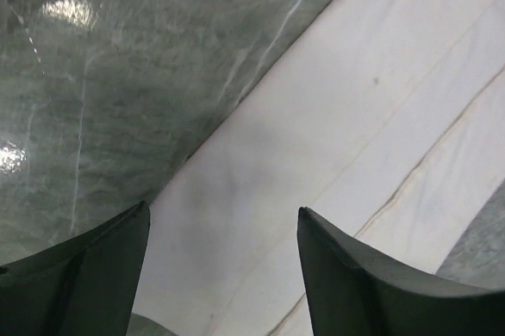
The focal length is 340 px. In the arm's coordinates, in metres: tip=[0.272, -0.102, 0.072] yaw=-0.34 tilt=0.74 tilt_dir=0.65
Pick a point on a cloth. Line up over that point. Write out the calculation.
Cloth: at (323, 118)
Going straight down, the gripper lands at: (180, 176)
Offset right in the picture: about 0.103 m
Offset up in the picture: about 0.029 m
Picture right, in the arm's axes = (cos(yaw), sin(yaw)) = (cos(-0.34), sin(-0.34)) = (0.943, -0.333)
Picture up, in the arm's axes = (-sin(yaw), cos(yaw)) = (0.333, 0.943)
Move = offset right * picture right + offset up * picture up = 0.103 * (0.943, -0.333) + 0.029 * (0.333, 0.943) = (0.107, -0.007) m
Goal = tip + move = (0.272, -0.102) + (0.107, -0.007) = (0.379, -0.109) m
Distance to move = sqrt(0.107^2 + (-0.007)^2) = 0.107 m
Lined up before moving (within 0.02 m)? 0.107 >= 0.02, so no
